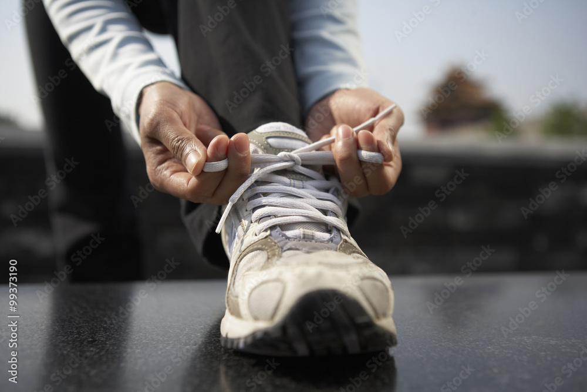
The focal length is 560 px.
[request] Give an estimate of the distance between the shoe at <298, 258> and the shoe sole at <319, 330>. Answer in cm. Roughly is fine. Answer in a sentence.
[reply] The shoe sole at <319, 330> lies at a distance from the shoe at <298, 258> of about 5cm.
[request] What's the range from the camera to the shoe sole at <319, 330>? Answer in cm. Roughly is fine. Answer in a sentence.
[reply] In camera coordinates, the shoe sole at <319, 330> has a depth of 30cm.
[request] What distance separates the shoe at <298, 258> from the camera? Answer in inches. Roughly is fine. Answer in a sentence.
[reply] In camera coordinates, the shoe at <298, 258> has a depth of 14in.
